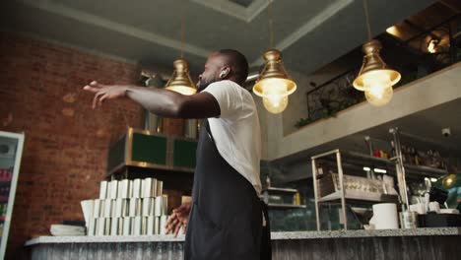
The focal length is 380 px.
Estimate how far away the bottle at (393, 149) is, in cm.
550.2
